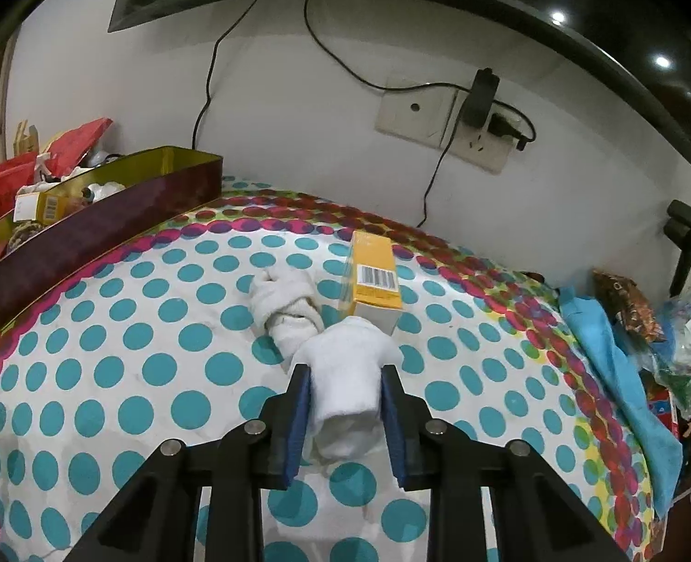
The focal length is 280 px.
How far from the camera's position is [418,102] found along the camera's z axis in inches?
11.56

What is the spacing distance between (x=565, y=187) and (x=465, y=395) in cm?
31.9

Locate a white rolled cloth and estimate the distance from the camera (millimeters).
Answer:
(349, 370), 109 millimeters

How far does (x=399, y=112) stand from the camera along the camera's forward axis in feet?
1.01

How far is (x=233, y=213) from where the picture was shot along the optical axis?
314 millimetres

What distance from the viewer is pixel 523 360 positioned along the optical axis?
214 millimetres

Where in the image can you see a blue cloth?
[614, 357]

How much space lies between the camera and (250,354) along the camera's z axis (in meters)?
0.17

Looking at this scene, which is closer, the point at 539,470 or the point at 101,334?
the point at 539,470

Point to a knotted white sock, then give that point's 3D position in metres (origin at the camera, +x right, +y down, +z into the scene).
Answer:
(286, 306), at (-0.034, 0.014, 0.163)

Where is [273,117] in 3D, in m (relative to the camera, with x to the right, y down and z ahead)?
(-0.103, -0.240, 0.357)

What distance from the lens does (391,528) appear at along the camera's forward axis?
98 millimetres

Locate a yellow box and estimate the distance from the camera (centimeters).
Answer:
(374, 276), 17.6 centimeters

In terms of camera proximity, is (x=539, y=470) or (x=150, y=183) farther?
(x=150, y=183)

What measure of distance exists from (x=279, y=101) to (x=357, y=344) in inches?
14.74

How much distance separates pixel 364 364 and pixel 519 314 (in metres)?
0.24

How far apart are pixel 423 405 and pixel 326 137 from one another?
14.25 inches

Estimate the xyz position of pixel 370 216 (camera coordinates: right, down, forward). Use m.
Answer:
(0.034, -0.087, 0.380)

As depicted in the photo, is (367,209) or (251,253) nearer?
(251,253)

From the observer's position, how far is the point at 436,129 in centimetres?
30.6

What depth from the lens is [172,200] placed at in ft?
0.89
